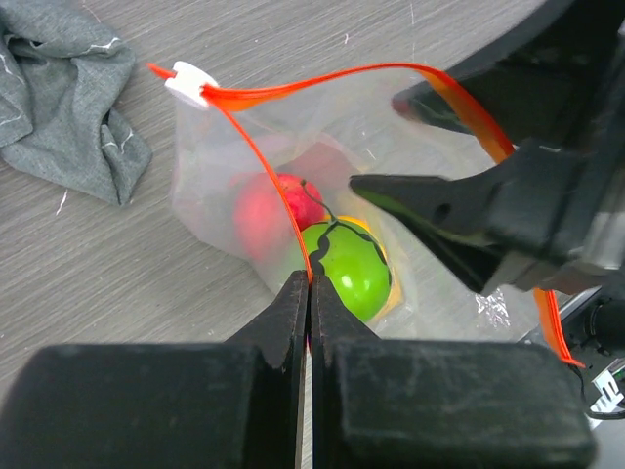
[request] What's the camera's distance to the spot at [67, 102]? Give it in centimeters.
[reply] 34.8 cm
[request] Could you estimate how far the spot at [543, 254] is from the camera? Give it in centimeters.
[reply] 11.3 cm
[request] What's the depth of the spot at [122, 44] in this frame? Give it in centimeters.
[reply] 34.5 cm
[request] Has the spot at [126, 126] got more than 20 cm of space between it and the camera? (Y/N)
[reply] Y
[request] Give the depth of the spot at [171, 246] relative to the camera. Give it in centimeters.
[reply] 36.8 cm
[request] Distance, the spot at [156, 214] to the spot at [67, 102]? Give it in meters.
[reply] 0.128 m
